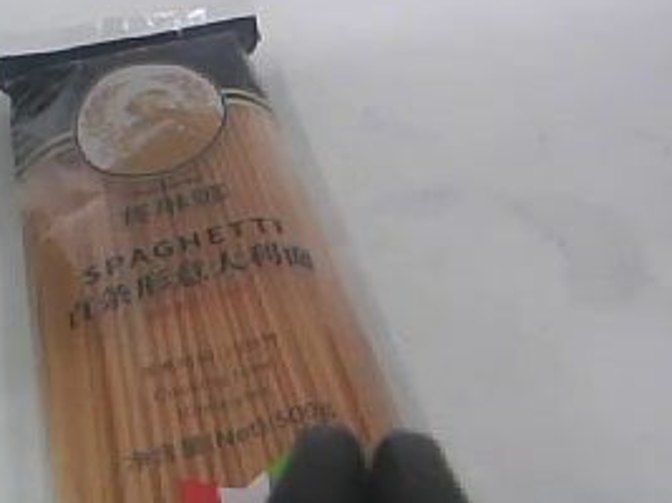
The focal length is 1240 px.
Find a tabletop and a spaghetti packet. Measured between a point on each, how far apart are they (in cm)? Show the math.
Tabletop: pixel (625, 147), depth ≈ 44.5 cm
Spaghetti packet: pixel (184, 325), depth ≈ 33.5 cm
Difference across the image ≈ 15.1 cm
Depth difference = 44.5 − 33.5 = 11.0 cm
Total distance = √(difference across the image² + depth difference²) = √(15.1² + 11.0²) = 18.7 cm
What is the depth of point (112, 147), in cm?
40.9
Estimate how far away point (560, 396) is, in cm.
34.9
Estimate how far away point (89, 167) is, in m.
0.40
